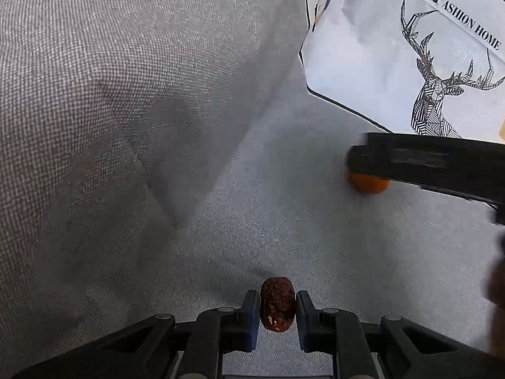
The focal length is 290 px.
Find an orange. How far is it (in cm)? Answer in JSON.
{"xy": [367, 184], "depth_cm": 23.6}
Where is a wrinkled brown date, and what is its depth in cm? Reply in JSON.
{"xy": [277, 304], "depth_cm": 14.3}
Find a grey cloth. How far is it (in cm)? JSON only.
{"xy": [326, 248], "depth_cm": 22.1}
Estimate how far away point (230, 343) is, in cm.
9.8
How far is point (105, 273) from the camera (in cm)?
11.1
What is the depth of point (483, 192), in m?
0.086
